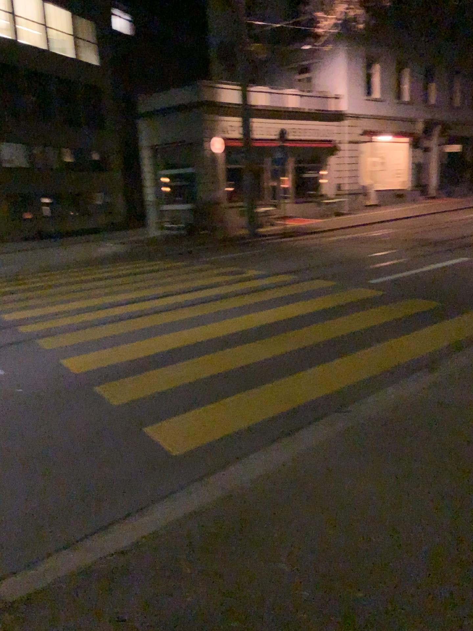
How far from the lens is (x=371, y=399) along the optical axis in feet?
14.3

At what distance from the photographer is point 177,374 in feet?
16.3

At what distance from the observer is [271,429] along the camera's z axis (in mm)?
3980

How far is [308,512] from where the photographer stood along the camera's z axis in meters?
2.80

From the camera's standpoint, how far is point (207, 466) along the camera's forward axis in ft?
11.5

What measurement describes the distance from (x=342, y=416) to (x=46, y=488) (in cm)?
219

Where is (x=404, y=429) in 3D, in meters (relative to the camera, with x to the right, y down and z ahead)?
(1.20, 0.86, 3.74)

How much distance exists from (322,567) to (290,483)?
2.60ft

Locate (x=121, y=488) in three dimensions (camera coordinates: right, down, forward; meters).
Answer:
(-0.72, 1.12, 3.28)

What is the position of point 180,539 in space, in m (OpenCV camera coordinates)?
(-0.28, 1.17, 2.66)

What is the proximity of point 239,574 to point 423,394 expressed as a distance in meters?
2.56

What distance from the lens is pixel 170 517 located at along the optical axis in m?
2.90

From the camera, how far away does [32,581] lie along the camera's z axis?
2414 mm

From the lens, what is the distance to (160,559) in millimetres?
2502

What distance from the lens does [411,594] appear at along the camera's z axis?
214cm

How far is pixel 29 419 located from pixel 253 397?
73.0 inches

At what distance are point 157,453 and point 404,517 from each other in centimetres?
174
